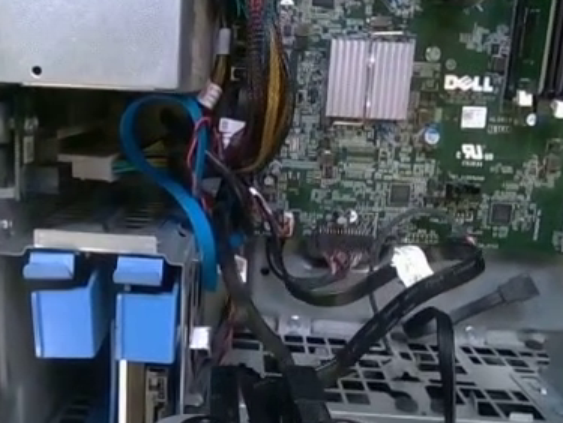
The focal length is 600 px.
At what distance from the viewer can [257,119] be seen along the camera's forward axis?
25.7cm

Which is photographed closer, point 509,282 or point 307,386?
point 307,386

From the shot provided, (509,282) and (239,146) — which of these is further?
(509,282)

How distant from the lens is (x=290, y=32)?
1.047 ft

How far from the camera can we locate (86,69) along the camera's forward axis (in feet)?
0.59

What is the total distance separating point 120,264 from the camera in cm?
20.2

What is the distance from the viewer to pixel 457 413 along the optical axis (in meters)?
0.29

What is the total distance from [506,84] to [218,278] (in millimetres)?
185

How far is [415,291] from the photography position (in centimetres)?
20.3

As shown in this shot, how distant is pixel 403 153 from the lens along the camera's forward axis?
0.34 m

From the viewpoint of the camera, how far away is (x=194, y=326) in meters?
0.26

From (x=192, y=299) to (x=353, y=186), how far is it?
135 millimetres

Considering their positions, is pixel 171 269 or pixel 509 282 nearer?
pixel 171 269

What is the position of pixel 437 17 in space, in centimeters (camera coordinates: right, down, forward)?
(8.2, -10.3, 32.3)

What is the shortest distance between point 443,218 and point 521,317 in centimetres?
8.3

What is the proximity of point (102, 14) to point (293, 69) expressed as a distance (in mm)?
158

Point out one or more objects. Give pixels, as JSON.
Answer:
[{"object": "blue cable", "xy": [182, 191]}]

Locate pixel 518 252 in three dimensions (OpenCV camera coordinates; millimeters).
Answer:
(137, 24, 363)
